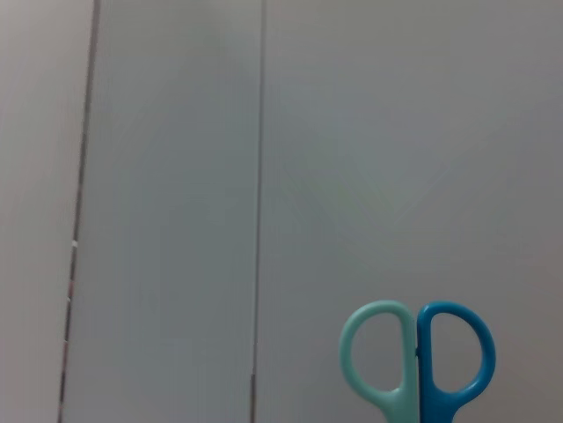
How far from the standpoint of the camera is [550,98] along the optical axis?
370 millimetres

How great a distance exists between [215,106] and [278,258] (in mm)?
212

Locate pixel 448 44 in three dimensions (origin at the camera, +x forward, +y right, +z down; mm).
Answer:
(424, 127, -133)

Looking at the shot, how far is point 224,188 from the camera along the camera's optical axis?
1.934 feet

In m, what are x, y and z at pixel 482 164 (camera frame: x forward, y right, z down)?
(0.394, 0.143, -0.036)

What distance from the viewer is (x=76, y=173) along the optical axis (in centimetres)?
82.3

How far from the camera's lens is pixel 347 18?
0.500 m

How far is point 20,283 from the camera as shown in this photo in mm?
750

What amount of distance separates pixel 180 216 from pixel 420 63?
0.334m

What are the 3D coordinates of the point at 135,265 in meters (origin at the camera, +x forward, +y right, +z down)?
(0.691, -0.196, 0.068)

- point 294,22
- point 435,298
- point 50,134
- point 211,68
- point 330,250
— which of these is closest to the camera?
point 435,298

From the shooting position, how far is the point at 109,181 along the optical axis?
767 mm

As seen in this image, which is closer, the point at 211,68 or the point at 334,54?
the point at 334,54

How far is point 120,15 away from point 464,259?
2.144 ft

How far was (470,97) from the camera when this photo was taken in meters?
0.407

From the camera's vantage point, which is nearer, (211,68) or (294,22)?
(294,22)

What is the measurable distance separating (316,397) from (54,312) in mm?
480

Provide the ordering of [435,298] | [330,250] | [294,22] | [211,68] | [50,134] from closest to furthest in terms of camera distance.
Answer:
[435,298]
[330,250]
[294,22]
[211,68]
[50,134]

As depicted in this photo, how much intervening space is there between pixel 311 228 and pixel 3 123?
1.679ft

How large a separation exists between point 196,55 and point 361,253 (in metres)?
0.354

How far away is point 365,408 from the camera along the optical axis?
43.3cm

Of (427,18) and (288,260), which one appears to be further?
(288,260)

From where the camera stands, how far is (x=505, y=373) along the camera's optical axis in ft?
1.213
